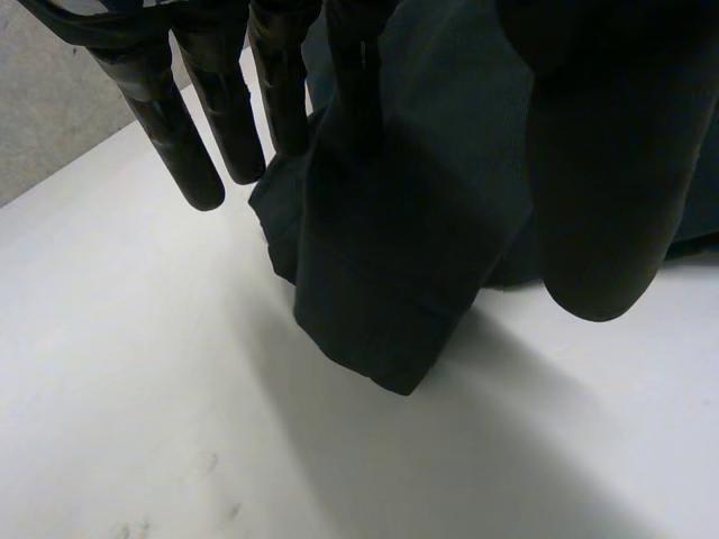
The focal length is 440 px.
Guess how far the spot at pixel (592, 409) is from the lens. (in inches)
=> 6.2 in
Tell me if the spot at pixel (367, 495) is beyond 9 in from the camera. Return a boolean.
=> false
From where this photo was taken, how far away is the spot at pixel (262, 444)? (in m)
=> 0.184 m
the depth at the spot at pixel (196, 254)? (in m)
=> 0.292 m
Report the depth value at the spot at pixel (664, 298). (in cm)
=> 17.7 cm
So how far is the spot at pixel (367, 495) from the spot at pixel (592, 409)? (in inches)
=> 3.4 in
